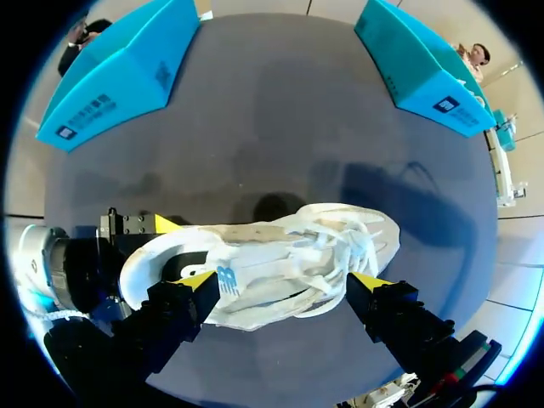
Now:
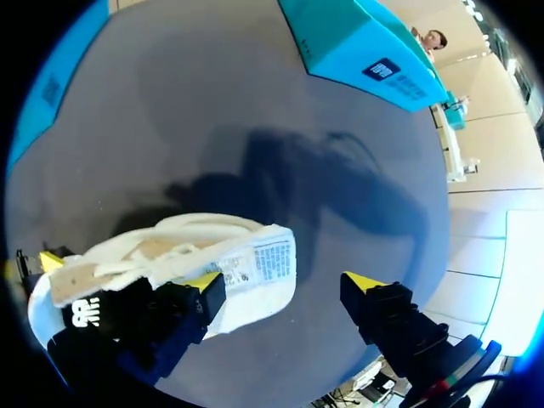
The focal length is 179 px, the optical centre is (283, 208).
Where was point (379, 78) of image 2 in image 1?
[444, 111]
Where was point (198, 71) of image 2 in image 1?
[318, 95]
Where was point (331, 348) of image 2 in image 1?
hidden
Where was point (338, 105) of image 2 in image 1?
[416, 134]
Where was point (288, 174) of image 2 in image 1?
[386, 186]
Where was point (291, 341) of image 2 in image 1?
hidden
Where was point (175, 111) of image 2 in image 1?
[307, 125]
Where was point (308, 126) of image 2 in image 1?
[398, 151]
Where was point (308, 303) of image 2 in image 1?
hidden
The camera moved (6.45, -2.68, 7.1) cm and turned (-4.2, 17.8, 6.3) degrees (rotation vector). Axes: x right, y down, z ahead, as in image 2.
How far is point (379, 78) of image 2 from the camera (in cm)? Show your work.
Match in image 1: (444, 111)
Lens distortion: too large to triangulate
Estimated depth ~ 21.8 cm
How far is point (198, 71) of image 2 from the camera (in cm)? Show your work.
Match in image 1: (318, 95)
Lens distortion: too large to triangulate
Estimated depth ~ 15.1 cm
